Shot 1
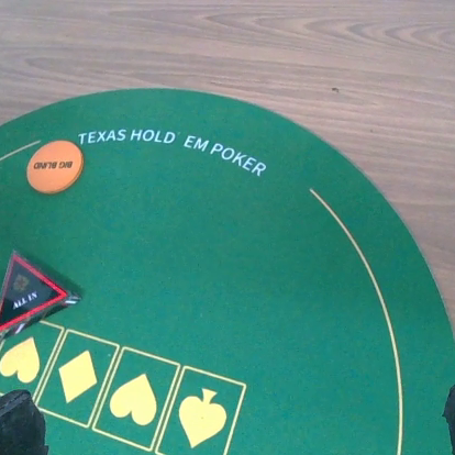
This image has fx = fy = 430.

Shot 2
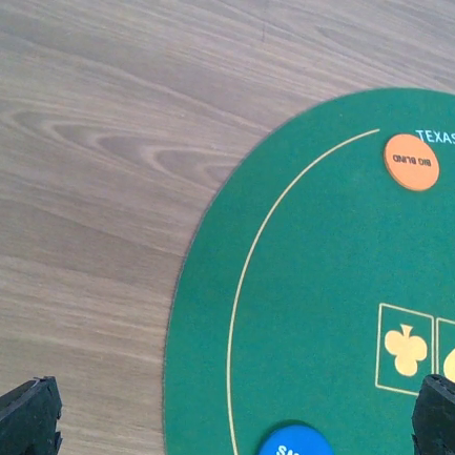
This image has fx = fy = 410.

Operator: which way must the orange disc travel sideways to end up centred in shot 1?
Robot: right
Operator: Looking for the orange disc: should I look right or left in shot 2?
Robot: right
